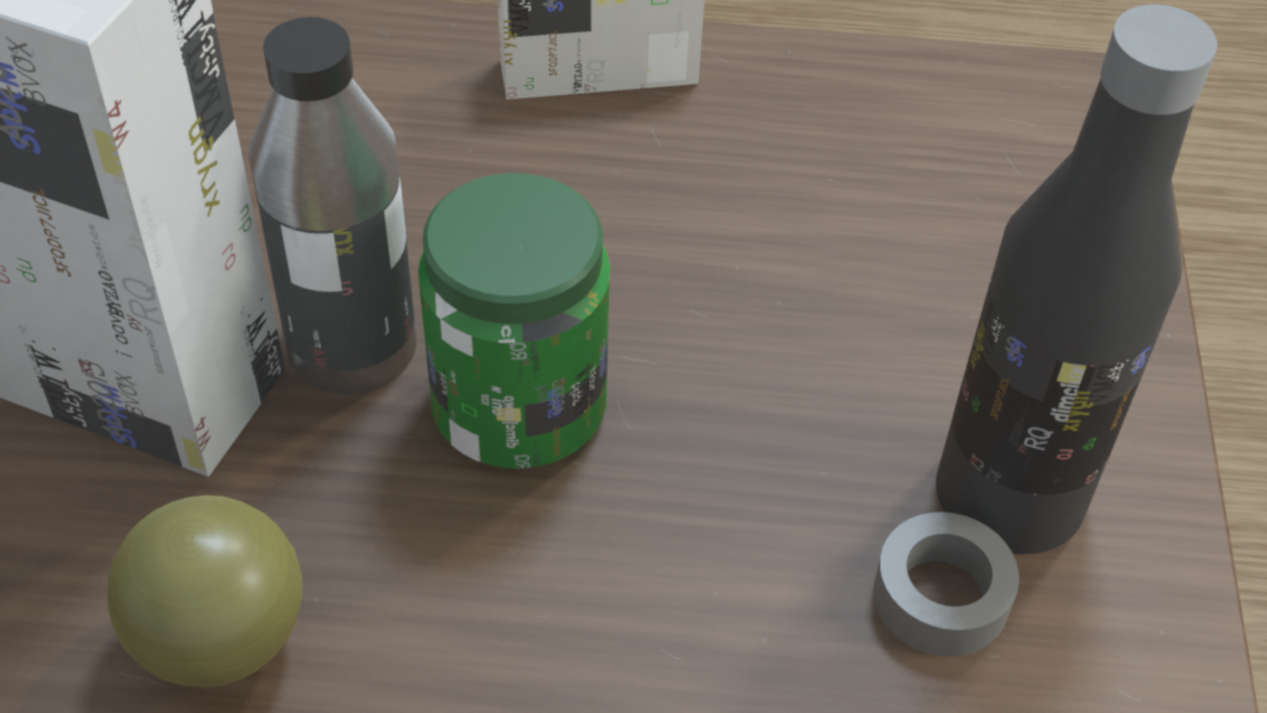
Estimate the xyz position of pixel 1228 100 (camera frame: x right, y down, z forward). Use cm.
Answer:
(71.9, -30.9, 207.7)

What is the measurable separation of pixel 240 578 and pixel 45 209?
5.57 inches

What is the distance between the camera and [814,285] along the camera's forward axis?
0.751 metres

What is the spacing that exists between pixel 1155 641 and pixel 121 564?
14.76 inches

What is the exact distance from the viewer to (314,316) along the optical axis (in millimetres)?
670

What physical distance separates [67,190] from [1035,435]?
13.48 inches

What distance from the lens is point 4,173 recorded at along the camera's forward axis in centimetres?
57.7

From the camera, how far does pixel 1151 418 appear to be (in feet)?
2.327

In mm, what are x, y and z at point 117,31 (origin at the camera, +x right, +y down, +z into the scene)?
(-156, -98, 520)

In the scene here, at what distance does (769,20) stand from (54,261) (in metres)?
1.635

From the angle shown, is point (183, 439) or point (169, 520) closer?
point (169, 520)

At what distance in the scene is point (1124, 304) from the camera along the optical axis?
0.556 metres

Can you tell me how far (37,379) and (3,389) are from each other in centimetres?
2.7

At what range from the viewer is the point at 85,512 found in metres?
0.665

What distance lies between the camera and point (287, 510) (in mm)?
668

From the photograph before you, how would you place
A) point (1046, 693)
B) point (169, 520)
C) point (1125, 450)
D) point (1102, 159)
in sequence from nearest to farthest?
point (1102, 159) < point (169, 520) < point (1046, 693) < point (1125, 450)

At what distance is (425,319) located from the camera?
25.21 inches

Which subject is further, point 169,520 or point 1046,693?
point 1046,693

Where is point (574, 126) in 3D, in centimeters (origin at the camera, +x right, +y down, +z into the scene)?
(-2.8, -10.9, 81.2)

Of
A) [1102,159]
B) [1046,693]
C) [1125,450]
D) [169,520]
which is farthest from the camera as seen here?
[1125,450]

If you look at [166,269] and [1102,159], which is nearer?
[1102,159]

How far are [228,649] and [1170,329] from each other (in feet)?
1.366

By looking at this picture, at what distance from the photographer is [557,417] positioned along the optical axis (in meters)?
0.658
